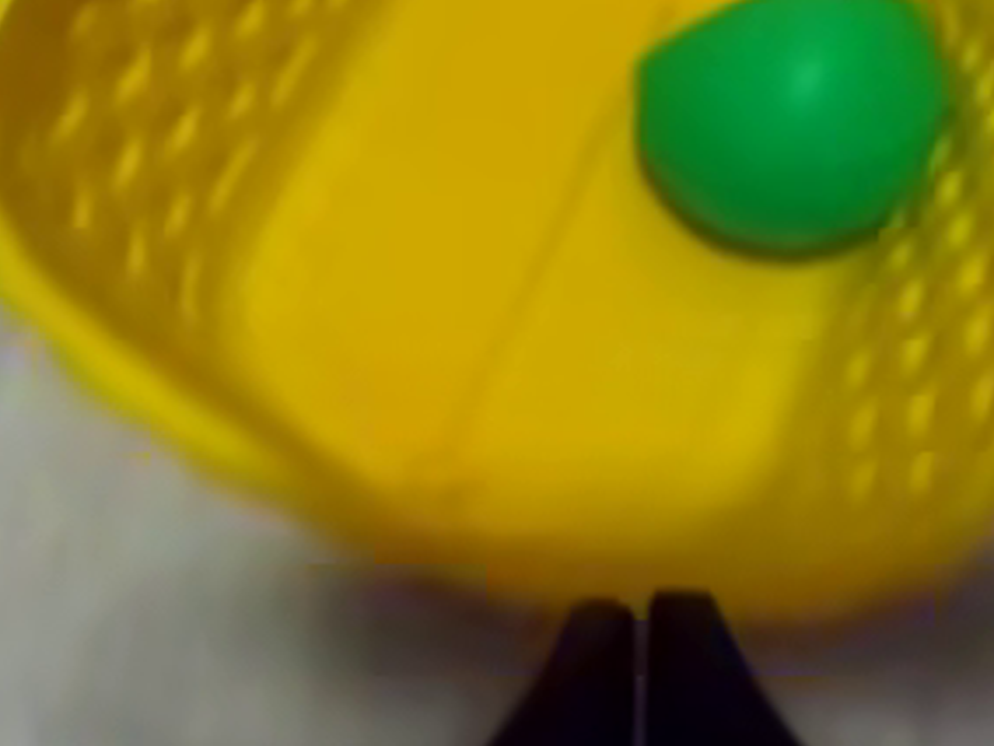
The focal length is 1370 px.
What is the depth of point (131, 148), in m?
0.248
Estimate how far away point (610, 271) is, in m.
0.308
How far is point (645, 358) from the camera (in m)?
0.302
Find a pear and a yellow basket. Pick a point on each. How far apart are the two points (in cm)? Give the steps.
Pear: pixel (792, 106), depth ≈ 26.2 cm
Yellow basket: pixel (110, 22), depth ≈ 23.1 cm
Gap across the image ≈ 12.8 cm
Depth gap = 26.2 - 23.1 = 3.1 cm
Straight-line distance = √(gap across the image² + depth gap²) = √(12.8² + 3.1²) = 13.2 cm
